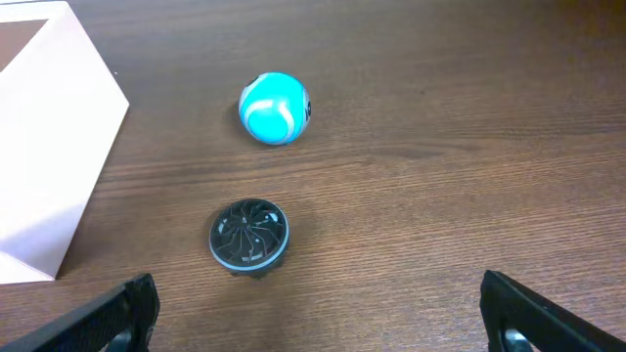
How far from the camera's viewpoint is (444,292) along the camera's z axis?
204 millimetres

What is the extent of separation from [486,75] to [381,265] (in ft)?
0.834

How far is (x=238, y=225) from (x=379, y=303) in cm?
10.4

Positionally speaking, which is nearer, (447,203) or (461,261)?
(461,261)

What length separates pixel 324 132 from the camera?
0.298 metres

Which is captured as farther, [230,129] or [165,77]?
[165,77]

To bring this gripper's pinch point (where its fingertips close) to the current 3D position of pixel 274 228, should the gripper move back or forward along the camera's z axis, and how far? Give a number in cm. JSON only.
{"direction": "forward", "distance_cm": 11.5}

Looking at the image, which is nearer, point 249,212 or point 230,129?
point 249,212

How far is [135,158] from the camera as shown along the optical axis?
11.26 inches

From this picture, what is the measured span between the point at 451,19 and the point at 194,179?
15.30 inches

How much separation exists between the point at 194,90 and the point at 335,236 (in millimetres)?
228

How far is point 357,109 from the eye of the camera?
31.6 centimetres

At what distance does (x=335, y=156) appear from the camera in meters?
0.278

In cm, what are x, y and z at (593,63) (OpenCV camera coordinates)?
(31.5, -12.4, 35.0)

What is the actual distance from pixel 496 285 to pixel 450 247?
14.8 centimetres

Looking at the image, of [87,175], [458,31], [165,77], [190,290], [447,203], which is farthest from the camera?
[458,31]

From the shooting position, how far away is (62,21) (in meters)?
0.249

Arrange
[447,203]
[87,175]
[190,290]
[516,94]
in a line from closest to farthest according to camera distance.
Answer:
[190,290] → [447,203] → [87,175] → [516,94]

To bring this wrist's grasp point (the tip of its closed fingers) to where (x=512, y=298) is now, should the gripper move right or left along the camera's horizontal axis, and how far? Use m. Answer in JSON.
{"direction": "right", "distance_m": 0.050}

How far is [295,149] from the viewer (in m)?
0.286

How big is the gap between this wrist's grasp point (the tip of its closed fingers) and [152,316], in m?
0.047

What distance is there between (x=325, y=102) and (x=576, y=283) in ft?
0.804

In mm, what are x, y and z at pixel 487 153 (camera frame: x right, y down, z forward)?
(155, -19, 275)

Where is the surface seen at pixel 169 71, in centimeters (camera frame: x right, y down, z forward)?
(-16.4, -12.0, 36.9)

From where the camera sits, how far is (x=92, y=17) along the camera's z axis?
0.464 meters

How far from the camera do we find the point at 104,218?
0.248 meters

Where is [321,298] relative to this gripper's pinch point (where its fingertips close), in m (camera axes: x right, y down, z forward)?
(0.007, 0.045, 0.110)
